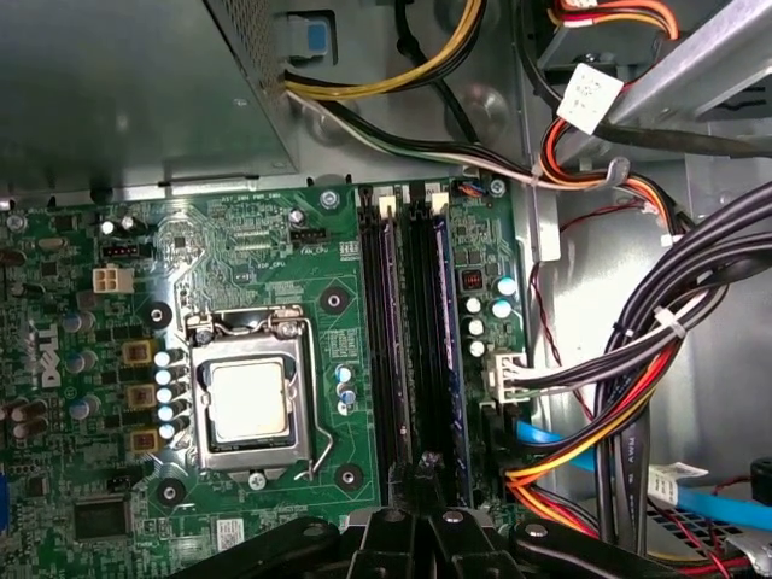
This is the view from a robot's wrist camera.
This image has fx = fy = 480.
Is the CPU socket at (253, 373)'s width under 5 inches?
yes
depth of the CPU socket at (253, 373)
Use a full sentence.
In camera coordinates, the CPU socket at (253, 373) has a depth of 20 centimeters.
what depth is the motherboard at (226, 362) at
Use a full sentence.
From the lens, the motherboard at (226, 362) is about 20 centimeters away.
